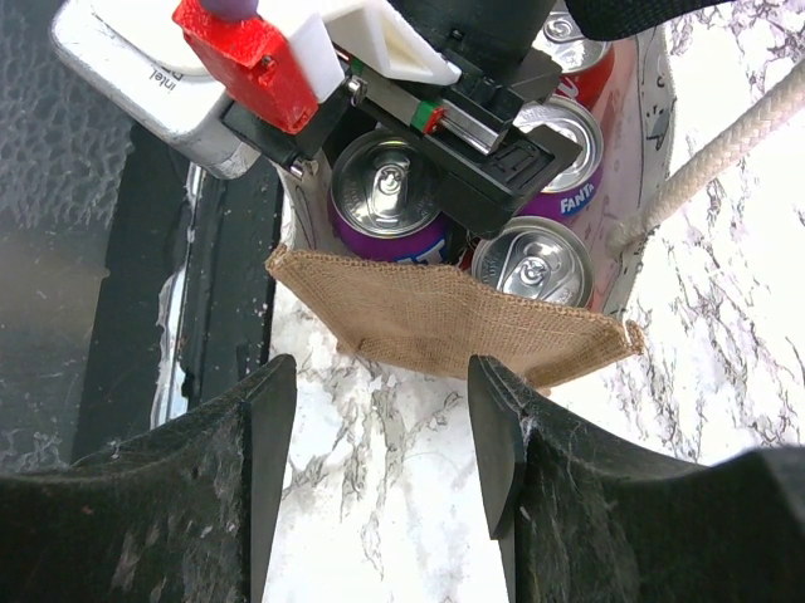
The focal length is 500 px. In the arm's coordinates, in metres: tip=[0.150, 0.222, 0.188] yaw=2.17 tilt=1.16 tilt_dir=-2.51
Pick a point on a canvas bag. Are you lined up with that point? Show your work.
Canvas bag: pixel (440, 324)
Where the gripper would land, going straight down: (407, 408)
Error right in the image ≈ 0.020 m
Error up in the image ≈ 0.029 m
Image right, in the arm's axes = (cos(yaw), sin(yaw)) = (cos(2.17), sin(2.17)) = (-0.564, 0.826)
Image up, in the arm's axes = (-sin(yaw), cos(yaw)) = (-0.826, -0.564)
Move = error right × image right + error up × image up = 0.020 × (-0.564, 0.826) + 0.029 × (-0.826, -0.564) = (-0.035, 0.000) m
Goal = tip + move = (0.150, 0.222) + (-0.035, 0.000) = (0.115, 0.222) m
Length of the move = √((-0.035)² + 0.000²) = 0.035 m
Lined up (within 0.02 m)? 0.035 ≥ 0.02, so no
